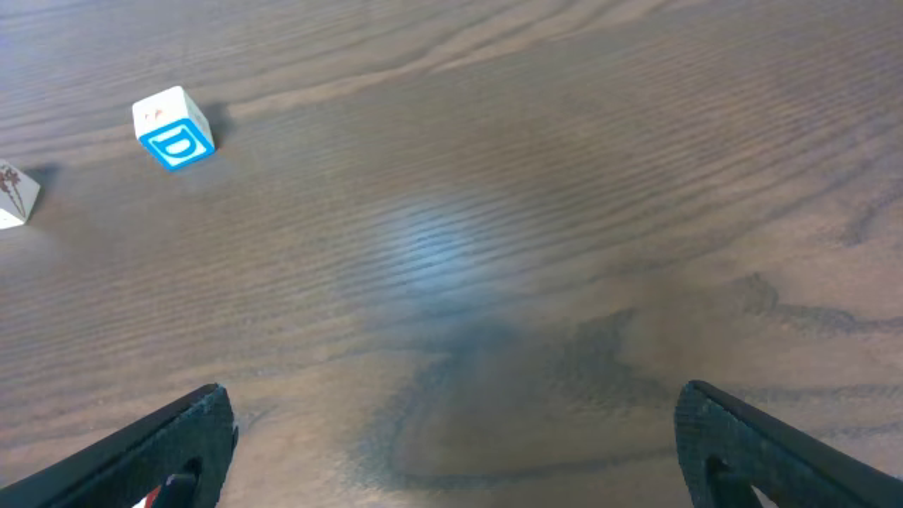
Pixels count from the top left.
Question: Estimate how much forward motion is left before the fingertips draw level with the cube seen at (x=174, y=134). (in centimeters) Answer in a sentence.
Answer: Ignoring sideways offset, the cube seen at (x=174, y=134) is ahead of the fingertips along the gripper's axis by 19cm.

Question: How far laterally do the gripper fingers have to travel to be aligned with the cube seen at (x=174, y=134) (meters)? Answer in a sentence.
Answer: For the fingers to line up with the cube seen at (x=174, y=134), the hand should shift 0.15m left.

